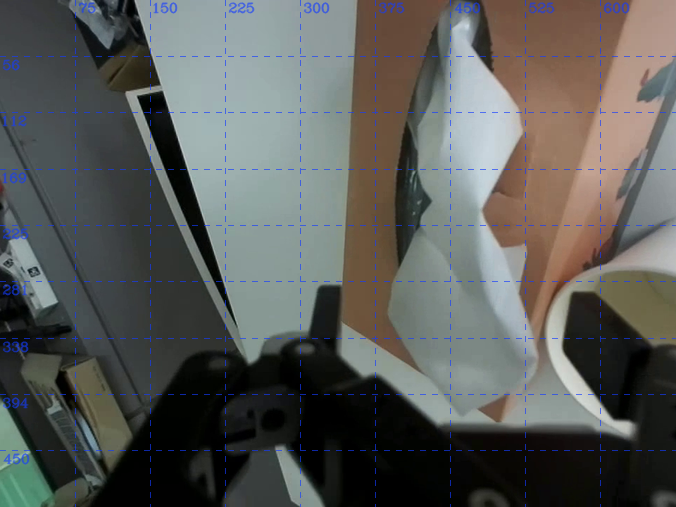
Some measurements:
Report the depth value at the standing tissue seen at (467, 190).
17.6 centimeters
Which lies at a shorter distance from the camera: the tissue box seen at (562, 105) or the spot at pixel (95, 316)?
the tissue box seen at (562, 105)
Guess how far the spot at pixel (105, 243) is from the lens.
118.5 centimeters
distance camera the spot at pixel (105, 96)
121.6 centimeters
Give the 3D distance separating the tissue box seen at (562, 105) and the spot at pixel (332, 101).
27.3 centimeters
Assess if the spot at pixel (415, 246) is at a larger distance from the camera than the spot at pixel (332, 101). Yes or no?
no
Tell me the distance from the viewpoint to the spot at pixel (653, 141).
27.6 centimeters
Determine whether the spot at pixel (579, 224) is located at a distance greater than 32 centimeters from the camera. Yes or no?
no
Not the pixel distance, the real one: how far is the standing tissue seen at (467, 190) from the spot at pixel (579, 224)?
7.4 centimeters
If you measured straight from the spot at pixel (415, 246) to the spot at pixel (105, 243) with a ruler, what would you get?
111.4 centimeters
